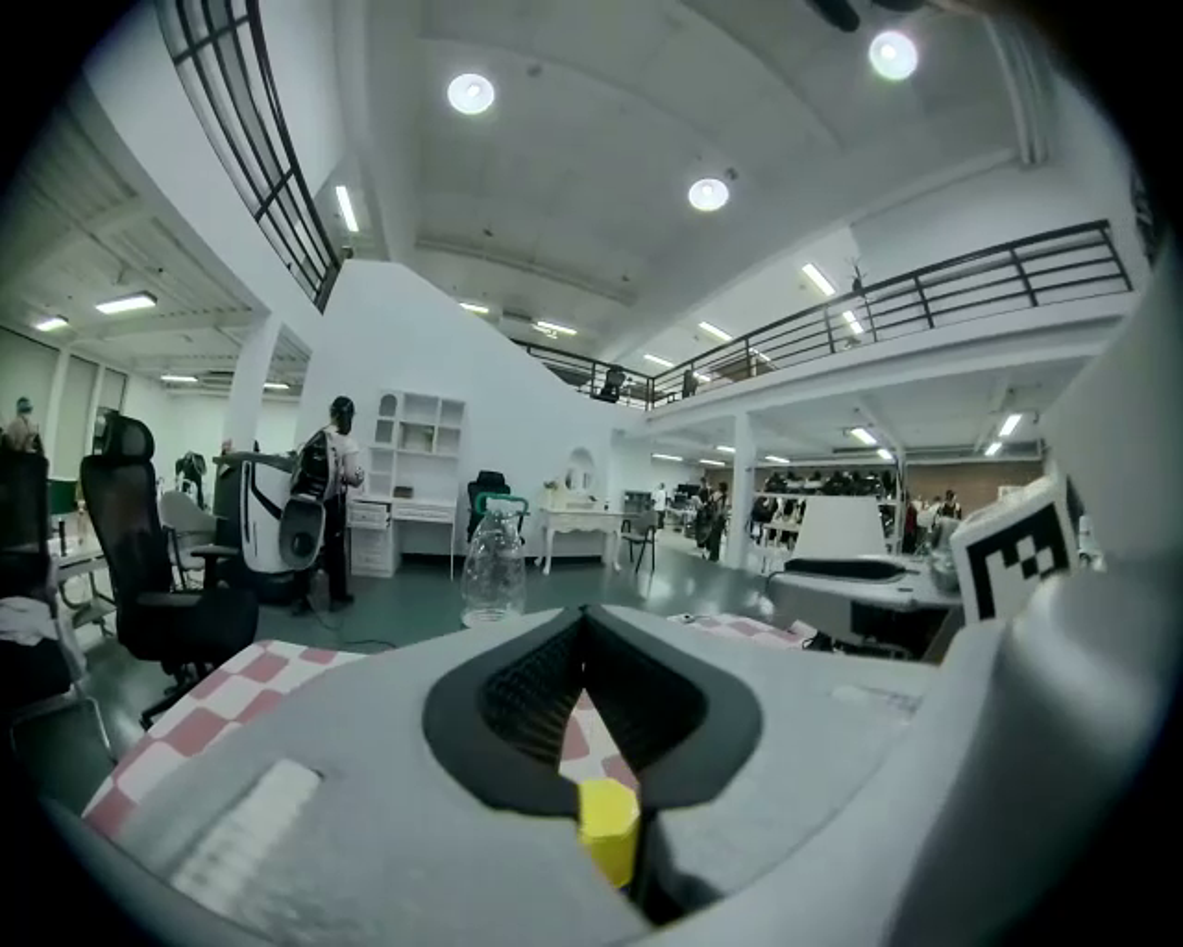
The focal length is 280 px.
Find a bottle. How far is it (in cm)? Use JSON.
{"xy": [494, 563], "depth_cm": 33.0}
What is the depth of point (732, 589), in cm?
301.7
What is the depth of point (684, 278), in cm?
484.9
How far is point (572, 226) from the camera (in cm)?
434.7
